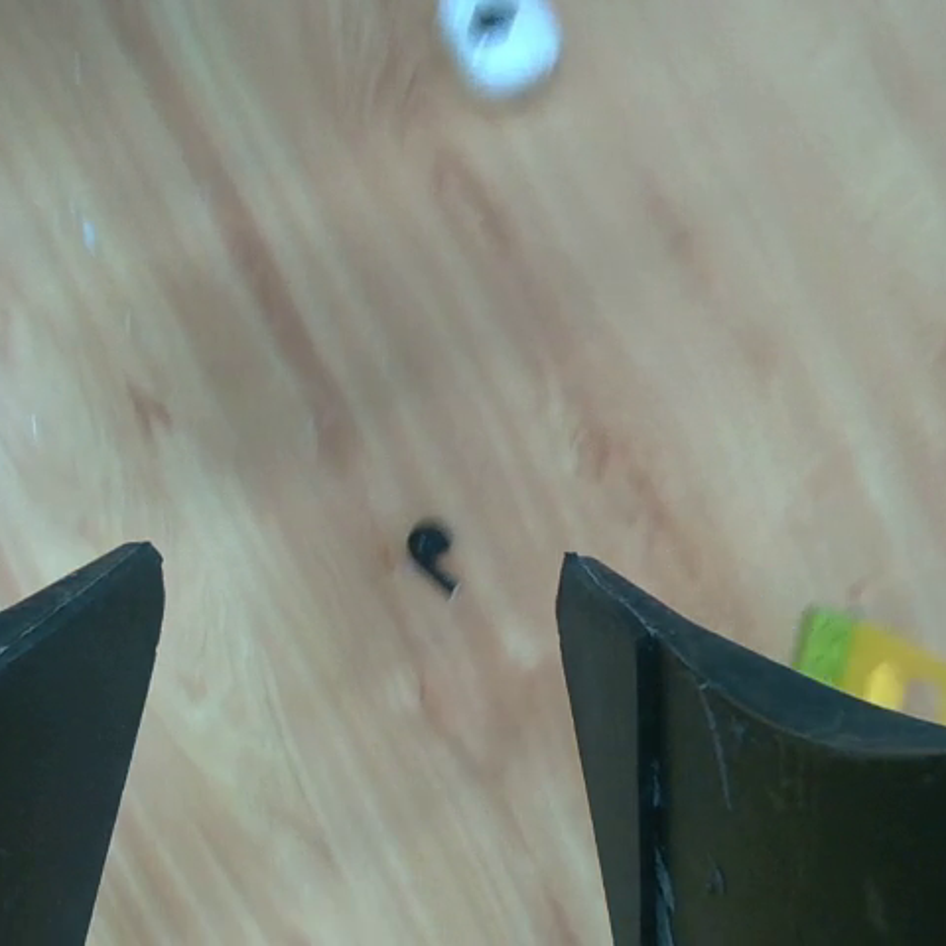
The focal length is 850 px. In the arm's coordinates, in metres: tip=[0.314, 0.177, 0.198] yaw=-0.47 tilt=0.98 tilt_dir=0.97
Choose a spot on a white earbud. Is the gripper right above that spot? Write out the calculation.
White earbud: pixel (517, 64)
Where the gripper would land: (287, 557)
Offset right in the image ≈ 0.092 m
Offset up in the image ≈ 0.201 m
Image right, in the arm's axes = (cos(yaw), sin(yaw)) = (cos(-0.47), sin(-0.47)) = (0.892, -0.453)
Image up, in the arm's axes = (-sin(yaw), cos(yaw)) = (0.453, 0.892)
Move = offset right · image right + offset up · image up = 0.092 · (0.892, -0.453) + 0.201 · (0.453, 0.892) = (0.173, 0.138) m
Goal = tip + move = (0.314, 0.177) + (0.173, 0.138) = (0.487, 0.315) m
Distance to move = √(0.173² + 0.138²) = 0.221 m
Lined up (within 0.02 m)? 0.221 ≥ 0.02, so no
